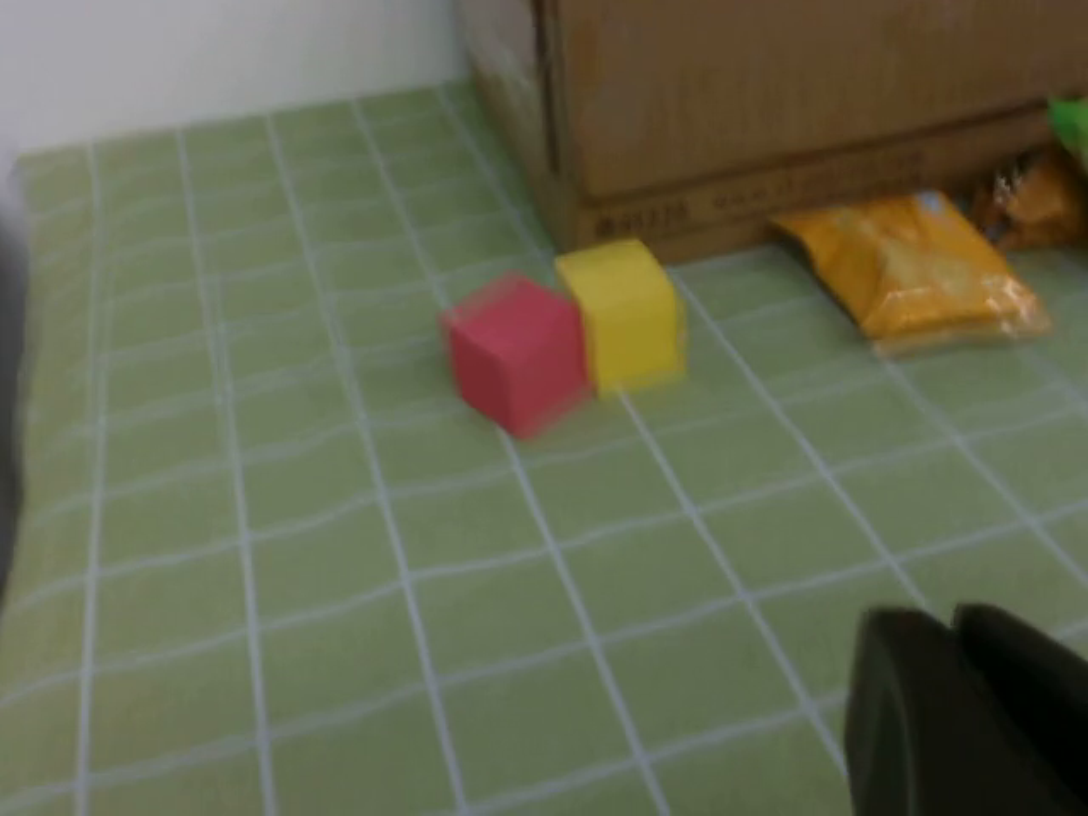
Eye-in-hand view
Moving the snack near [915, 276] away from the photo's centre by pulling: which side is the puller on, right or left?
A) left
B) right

B

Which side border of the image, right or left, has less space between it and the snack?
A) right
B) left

A

